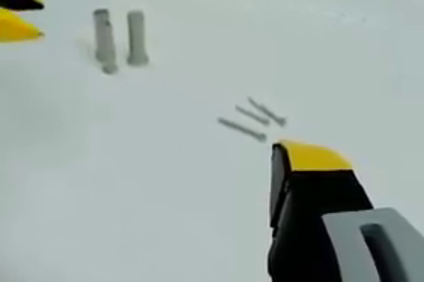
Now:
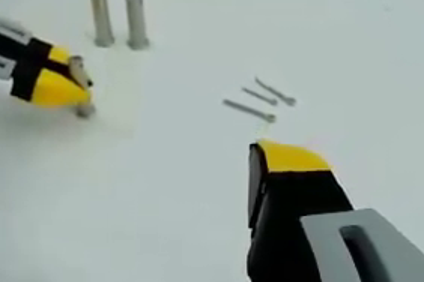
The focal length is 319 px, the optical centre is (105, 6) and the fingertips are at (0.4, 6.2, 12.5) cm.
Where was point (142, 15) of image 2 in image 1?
[142, 33]
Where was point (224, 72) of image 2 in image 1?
[219, 90]
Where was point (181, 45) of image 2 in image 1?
[178, 62]
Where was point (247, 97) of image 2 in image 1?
[240, 116]
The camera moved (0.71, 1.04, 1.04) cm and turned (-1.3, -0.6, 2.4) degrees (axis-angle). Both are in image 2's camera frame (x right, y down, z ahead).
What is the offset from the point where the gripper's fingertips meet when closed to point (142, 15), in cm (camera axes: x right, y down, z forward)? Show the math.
Match in image 1: (142, 33)
Lens distortion: small
With the camera's turn undone = (142, 33) rotated by (1.3, 0.6, -2.4) degrees = (146, 24)
Disparity in y = 24 - 15 = 9 px, too small to triangulate
Depth ≈ 36.1 cm
Right of the camera = (x - centre x) × depth / focal length = (142 - 105) × 36.1 / 319 = 4.2 cm
Down from the camera = (y - centre y) × depth / focal length = (15 - 6) × 36.1 / 319 = 1.0 cm
Offset = (right, down, depth) - fingertips = (4.2, 1.0, 36.1) - (0.4, 6.2, 12.5) = (3.8, -5.2, 23.6) cm
Would the fingertips close on that exact spot? no
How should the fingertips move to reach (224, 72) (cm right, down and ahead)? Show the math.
Match in image 1: (219, 90)
Lens distortion: too large to triangulate
Depth ≈ 31.0 cm
Right of the camera ≈ 12.4 cm
Down from the camera ≈ 6.9 cm
Offset = (right, down, depth) - fingertips = (12.4, 6.9, 31.0) - (0.4, 6.2, 12.5) = (12.0, 0.7, 18.5) cm
Would the fingertips close on that exact spot? no
